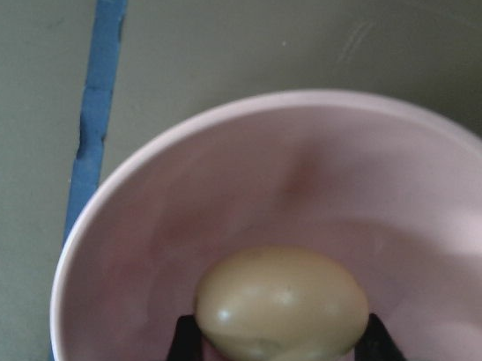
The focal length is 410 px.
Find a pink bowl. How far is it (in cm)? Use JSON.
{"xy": [367, 180], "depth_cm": 12.6}
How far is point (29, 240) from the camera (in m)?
0.161
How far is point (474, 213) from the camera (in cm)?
10.9
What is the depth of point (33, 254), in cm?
16.3
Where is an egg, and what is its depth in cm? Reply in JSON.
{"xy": [280, 309], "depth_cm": 12.4}
